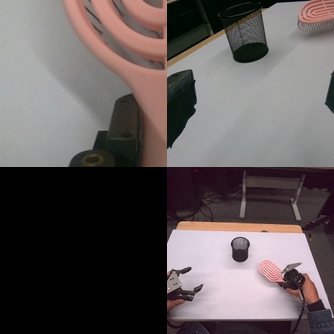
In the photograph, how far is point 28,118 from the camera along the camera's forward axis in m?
0.125

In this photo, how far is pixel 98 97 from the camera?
0.123m

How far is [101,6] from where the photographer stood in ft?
0.276

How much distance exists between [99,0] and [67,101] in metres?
0.053

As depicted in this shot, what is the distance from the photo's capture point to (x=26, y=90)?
129 millimetres

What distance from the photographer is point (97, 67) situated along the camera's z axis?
0.127 metres

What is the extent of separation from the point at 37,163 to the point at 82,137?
0.021 m

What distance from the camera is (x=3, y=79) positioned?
0.432 feet

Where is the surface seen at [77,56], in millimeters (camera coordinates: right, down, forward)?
(-2, -13, 129)

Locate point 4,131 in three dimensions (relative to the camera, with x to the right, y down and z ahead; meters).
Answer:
(-0.033, 0.021, 0.125)

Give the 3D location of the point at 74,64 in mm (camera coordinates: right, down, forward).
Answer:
(-3, -8, 129)

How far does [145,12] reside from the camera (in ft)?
0.256

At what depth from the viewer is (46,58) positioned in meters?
0.131

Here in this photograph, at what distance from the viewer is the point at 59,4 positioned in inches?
5.43
